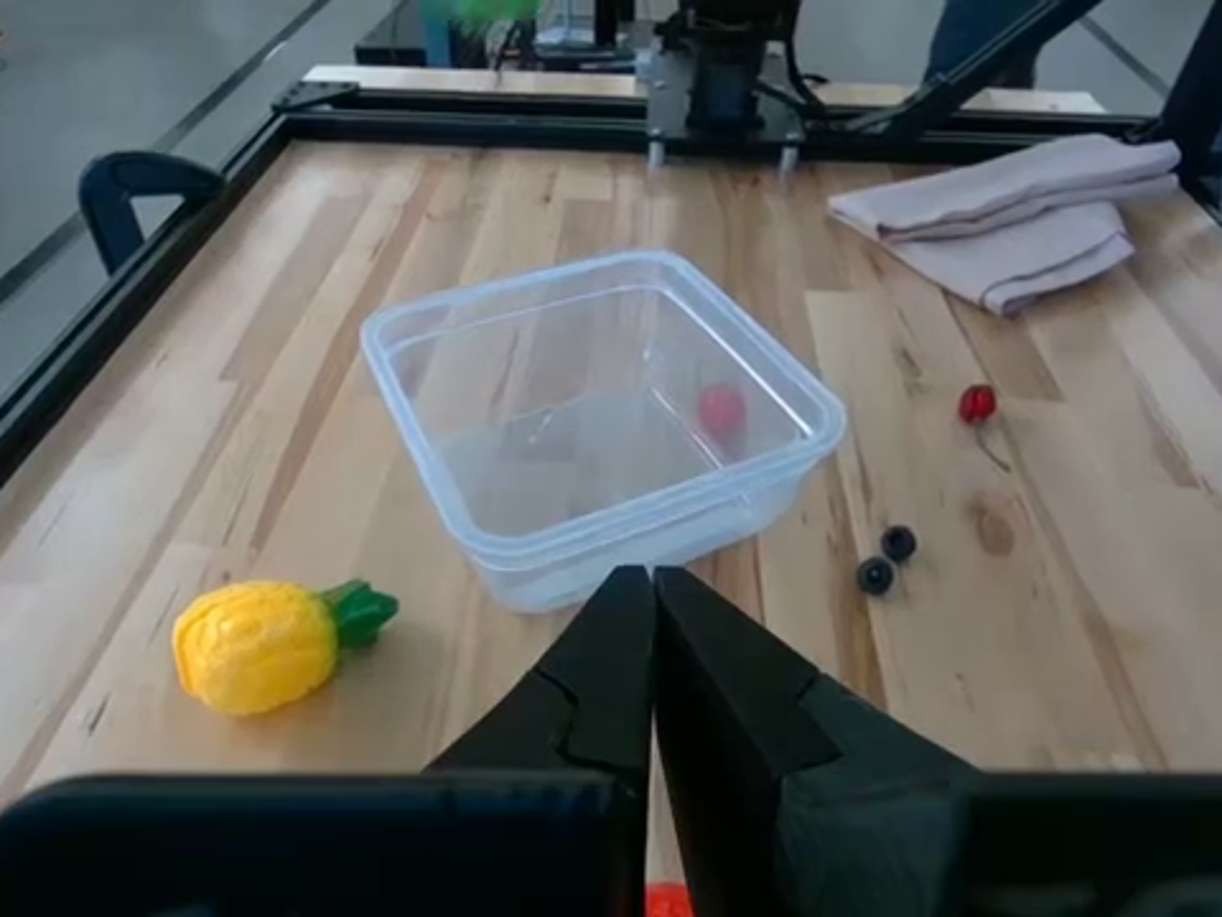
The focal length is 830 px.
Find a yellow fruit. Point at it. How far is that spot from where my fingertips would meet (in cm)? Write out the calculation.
Where the fingertips would meet: pixel (665, 611), depth ≈ 11.0 cm
Yellow fruit: pixel (263, 632), depth ≈ 29.0 cm
Ahead = object depth − fingertip depth = 29.0 − 11.0 = 18.0 cm
Right of the fingertips ≈ -12.5 cm
Down from the fingertips ≈ 4.0 cm
Distance = √(ahead² + right² + down²) = √(18.0² + (-12.5)² + 4.0²) = 22.3 cm
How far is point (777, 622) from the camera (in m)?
0.34
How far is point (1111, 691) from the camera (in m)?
0.32
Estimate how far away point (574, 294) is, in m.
0.42
